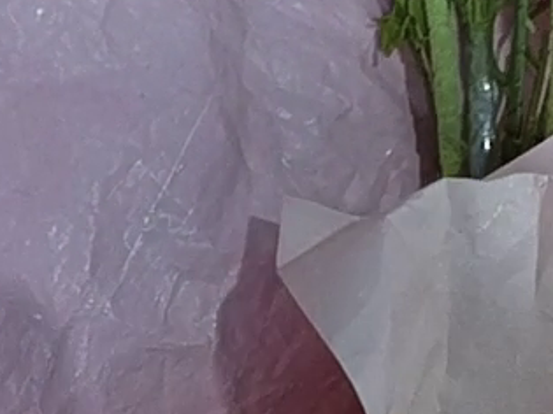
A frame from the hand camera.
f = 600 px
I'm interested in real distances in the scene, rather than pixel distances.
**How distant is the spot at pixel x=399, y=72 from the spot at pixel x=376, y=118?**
1.7 cm

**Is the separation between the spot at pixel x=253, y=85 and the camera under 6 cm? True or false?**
false

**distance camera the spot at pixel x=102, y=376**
13.3 cm

